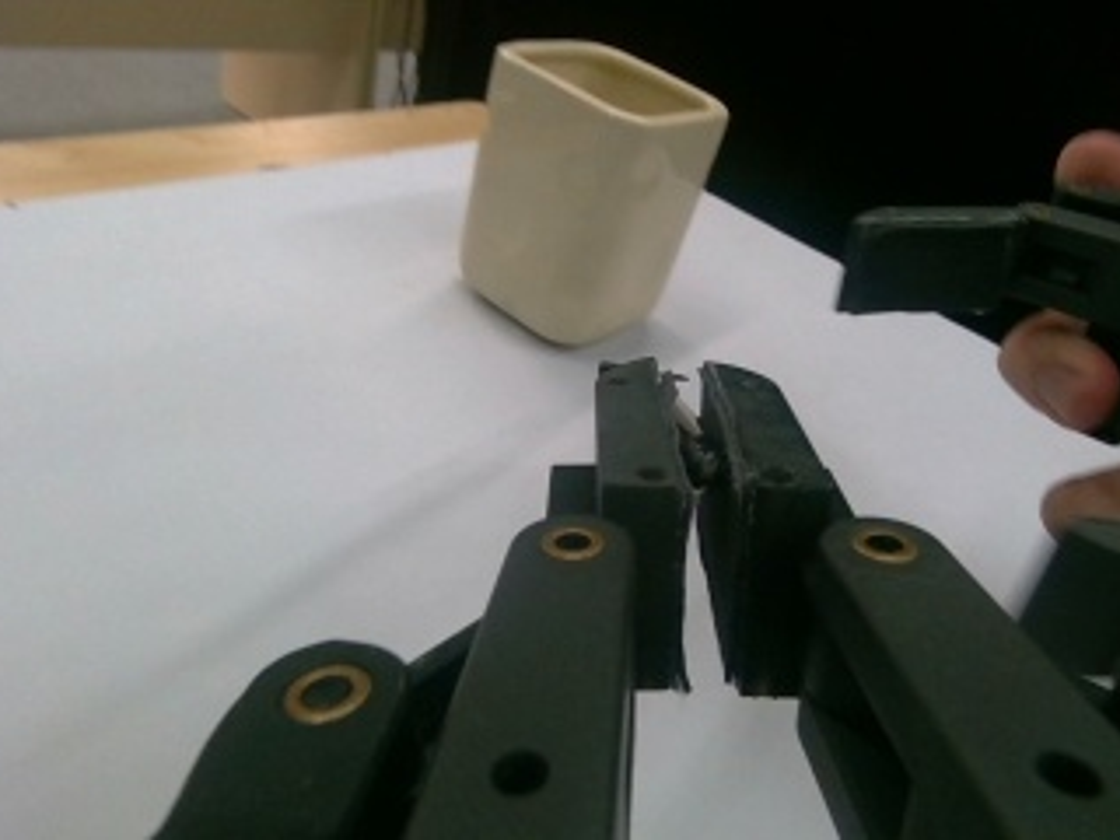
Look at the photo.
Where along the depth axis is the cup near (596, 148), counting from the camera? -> Around 0.287 m.
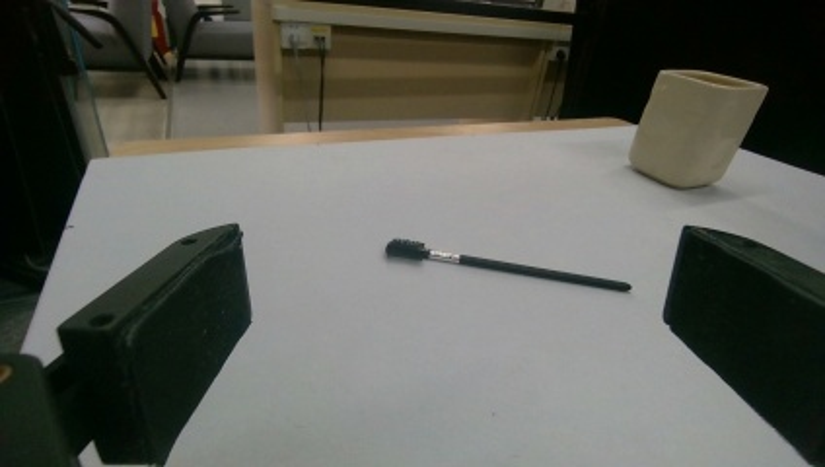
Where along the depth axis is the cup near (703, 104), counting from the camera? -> Around 0.408 m.
